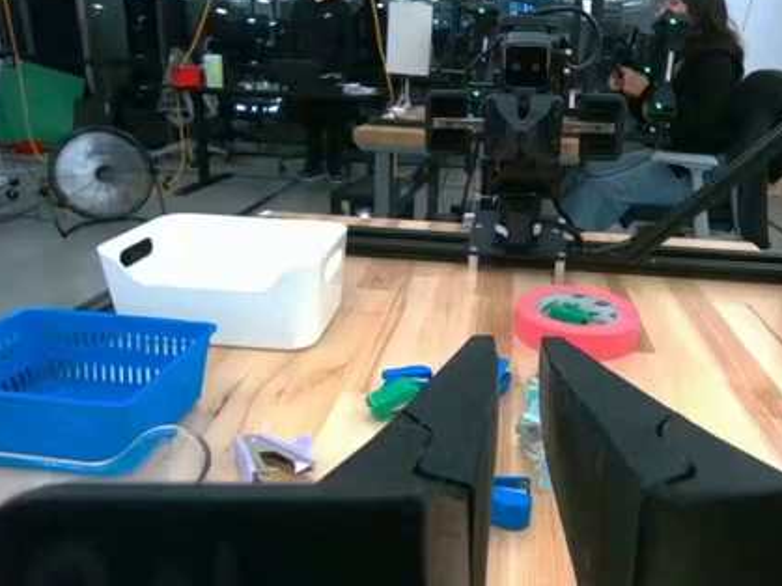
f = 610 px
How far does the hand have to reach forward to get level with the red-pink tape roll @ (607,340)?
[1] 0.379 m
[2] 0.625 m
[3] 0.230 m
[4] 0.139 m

[1]

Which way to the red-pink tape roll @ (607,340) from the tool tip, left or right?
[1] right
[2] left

[1]

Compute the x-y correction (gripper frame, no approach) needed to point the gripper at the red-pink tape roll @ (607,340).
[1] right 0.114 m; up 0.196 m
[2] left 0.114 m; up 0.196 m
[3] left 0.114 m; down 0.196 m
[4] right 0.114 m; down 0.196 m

[4]

